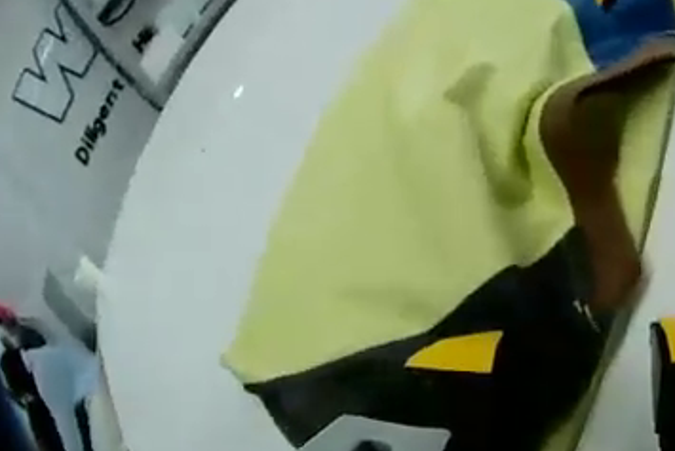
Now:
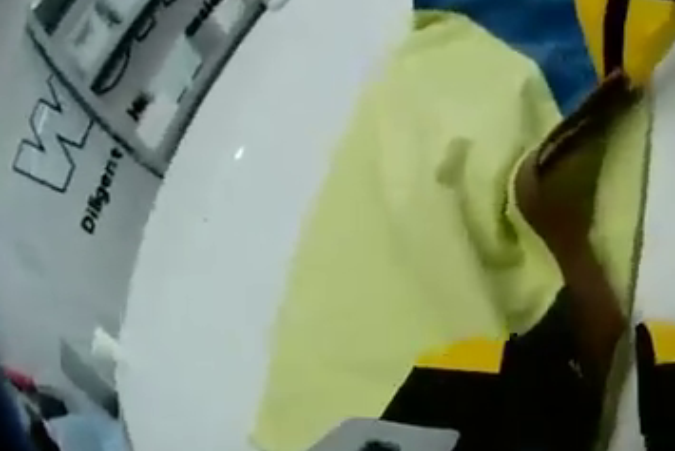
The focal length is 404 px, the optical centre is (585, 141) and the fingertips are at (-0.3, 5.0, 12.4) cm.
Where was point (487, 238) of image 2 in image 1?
[500, 168]
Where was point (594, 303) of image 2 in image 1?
[609, 249]
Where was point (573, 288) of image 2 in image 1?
[584, 230]
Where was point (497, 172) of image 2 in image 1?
[517, 104]
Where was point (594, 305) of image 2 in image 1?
[609, 251]
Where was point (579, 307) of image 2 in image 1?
[595, 251]
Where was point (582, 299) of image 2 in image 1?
[598, 243]
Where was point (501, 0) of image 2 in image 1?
out of view
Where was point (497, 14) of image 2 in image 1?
out of view
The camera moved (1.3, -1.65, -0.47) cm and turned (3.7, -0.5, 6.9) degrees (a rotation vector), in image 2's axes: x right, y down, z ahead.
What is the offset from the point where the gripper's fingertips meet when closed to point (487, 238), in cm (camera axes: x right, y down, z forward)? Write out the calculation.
Same point in image 1: (500, 168)
Lens distortion: too large to triangulate
Depth by eye ~ 17.4 cm
Right of the camera ~ -4.4 cm
Down from the camera ~ 4.4 cm
From the fingertips = (right, down, depth) - fingertips = (-4.4, 4.4, 17.4) - (-0.3, 5.0, 12.4) = (-4.1, -0.6, 5.0) cm
Between the fingers? no
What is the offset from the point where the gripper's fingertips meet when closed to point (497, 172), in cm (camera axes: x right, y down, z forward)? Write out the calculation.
Same point in image 1: (517, 104)
Lens distortion: small
Corrected for the turn = (517, 104) rotated by (-3.7, 0.5, -6.9) degrees = (518, 138)
Shift in y = 138 - 172 = -34 px
Pixels from centre = 138 - 141 = -3 px
Depth = (focal length * move down - pixels from centre * move ahead) / shift = (404 * (-1.65) - (-3) * (-0.47)) / (-34) = (-666.6 - 1.41) / (-34) = -668.01 / (-34) = 19.6 cm
Right of the camera = (x - centre x) * depth / focal length = (497 - 585) * 19.6 / 404 = -4.3 cm
Down from the camera = (y - centre y) * depth / focal length = (172 - 141) * 19.6 / 404 = 1.5 cm
From the fingertips = (right, down, depth) - fingertips = (-4.3, 1.5, 19.6) - (-0.3, 5.0, 12.4) = (-4.0, -3.5, 7.2) cm
Between the fingers? no
